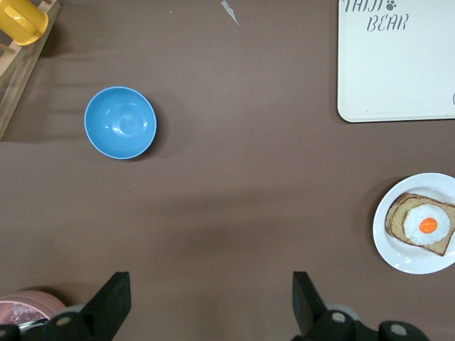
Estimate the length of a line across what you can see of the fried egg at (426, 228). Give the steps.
Physical size ≈ 8.1 cm
Edge pixels: (426, 204), (426, 244)
Size in pixels = 244 − 204 = 40 px
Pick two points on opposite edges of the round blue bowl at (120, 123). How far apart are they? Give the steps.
Physical size ≈ 13.6 cm
Edge pixels: (120, 87), (120, 159)
Size in pixels = 159 − 87 = 72 px
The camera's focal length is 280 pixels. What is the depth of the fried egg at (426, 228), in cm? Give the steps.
Depth = focal length × physical size / size in pixels = 280 × 8.1 / 40 = 56.7 cm
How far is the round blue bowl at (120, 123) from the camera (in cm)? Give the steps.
Depth = focal length × physical size / size in pixels = 280 × 13.6 / 72 = 52.9 cm
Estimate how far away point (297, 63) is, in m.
0.554
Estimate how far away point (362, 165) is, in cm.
58.5
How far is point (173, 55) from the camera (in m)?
0.547
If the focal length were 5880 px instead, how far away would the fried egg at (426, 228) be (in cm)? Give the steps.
Depth = focal length × physical size / size in pixels = 5880 × 8.1 / 40 = 1190.7 cm
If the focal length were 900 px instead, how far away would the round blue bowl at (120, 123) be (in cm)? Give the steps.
Depth = focal length × physical size / size in pixels = 900 × 13.6 / 72 = 170.0 cm
